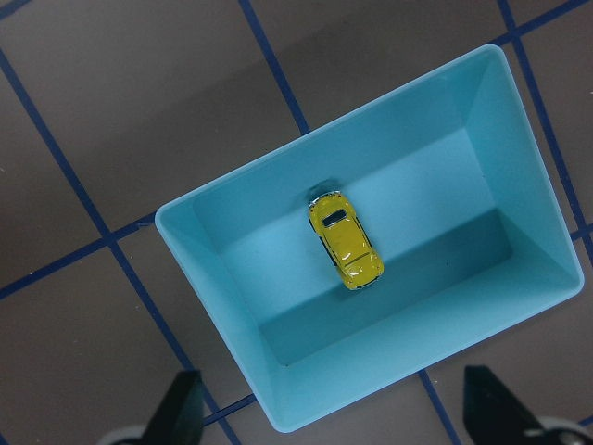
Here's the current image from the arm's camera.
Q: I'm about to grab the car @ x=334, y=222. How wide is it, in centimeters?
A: 4.5
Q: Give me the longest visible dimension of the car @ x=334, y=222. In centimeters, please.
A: 10.8
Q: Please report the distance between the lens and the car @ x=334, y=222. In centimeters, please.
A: 44.3
